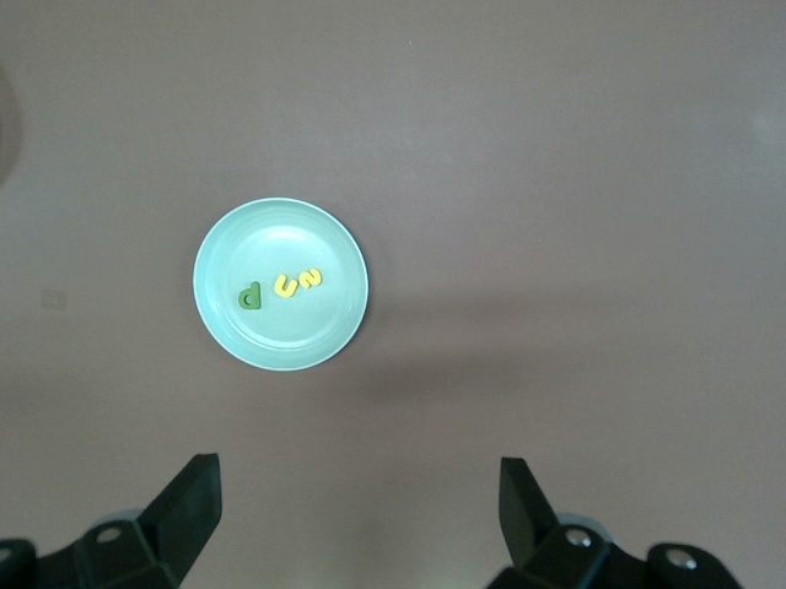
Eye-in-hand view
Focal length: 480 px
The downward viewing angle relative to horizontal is 81°.
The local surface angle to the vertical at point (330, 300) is 88°.
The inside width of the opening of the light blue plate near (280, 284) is 188 millimetres.
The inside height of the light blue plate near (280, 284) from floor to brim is 17 millimetres.
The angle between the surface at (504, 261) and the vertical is 90°.
